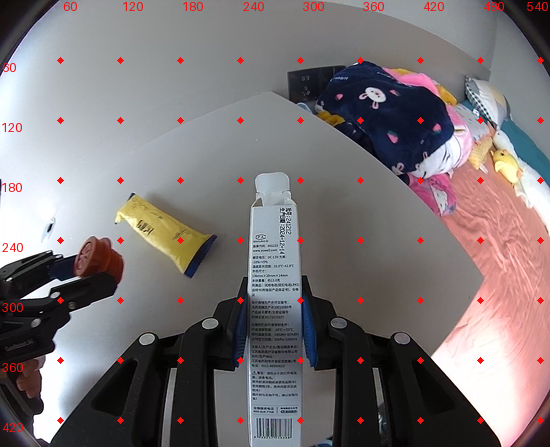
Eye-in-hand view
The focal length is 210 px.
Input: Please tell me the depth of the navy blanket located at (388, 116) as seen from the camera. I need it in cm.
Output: ~29.8 cm
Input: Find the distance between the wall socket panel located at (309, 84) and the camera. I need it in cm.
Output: ~39.9 cm
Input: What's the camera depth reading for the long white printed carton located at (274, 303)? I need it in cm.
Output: ~10.0 cm
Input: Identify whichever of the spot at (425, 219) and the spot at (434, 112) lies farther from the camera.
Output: the spot at (434, 112)
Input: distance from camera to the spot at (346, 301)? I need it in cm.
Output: ~16.3 cm
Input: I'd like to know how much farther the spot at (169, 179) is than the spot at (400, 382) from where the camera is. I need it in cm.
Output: ~21.6 cm
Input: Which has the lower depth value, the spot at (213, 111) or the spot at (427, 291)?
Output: the spot at (427, 291)
